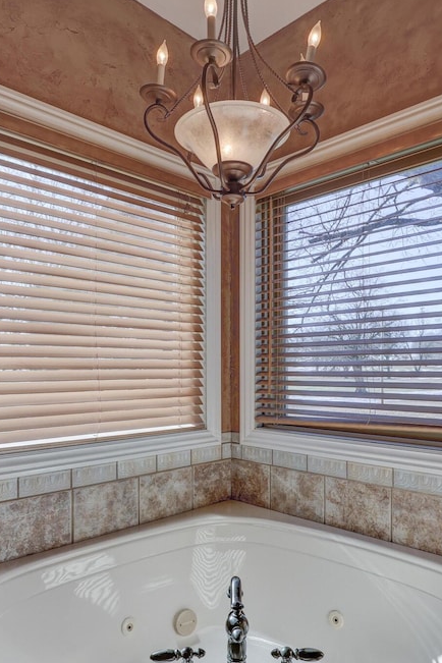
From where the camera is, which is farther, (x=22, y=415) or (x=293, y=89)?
(x=22, y=415)

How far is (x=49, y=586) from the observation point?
1491mm

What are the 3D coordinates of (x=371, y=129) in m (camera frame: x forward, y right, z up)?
(1.79, 0.58, 0.77)

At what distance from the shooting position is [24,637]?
139cm

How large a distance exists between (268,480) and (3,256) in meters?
1.44

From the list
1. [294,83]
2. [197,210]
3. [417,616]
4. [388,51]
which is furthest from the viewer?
[197,210]

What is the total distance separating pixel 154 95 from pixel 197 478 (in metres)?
1.57

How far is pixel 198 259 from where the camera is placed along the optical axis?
2.26 metres

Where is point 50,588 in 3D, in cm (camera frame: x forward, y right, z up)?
(149, -56, -85)

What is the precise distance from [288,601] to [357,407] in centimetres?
82

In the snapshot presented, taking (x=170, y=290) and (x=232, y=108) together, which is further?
(x=170, y=290)

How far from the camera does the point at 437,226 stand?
164cm

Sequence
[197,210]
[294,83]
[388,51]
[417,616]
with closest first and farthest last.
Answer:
[294,83], [417,616], [388,51], [197,210]

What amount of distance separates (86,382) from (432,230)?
1405 mm

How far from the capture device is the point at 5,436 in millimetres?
1569

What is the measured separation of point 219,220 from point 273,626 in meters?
1.83

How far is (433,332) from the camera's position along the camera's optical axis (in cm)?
163

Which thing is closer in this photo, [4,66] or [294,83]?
[294,83]

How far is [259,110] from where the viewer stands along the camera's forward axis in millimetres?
1240

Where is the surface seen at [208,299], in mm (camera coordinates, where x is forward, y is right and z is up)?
(2274, -60, 150)

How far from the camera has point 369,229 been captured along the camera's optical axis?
6.04 feet

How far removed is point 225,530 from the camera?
192 cm

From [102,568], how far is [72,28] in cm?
202
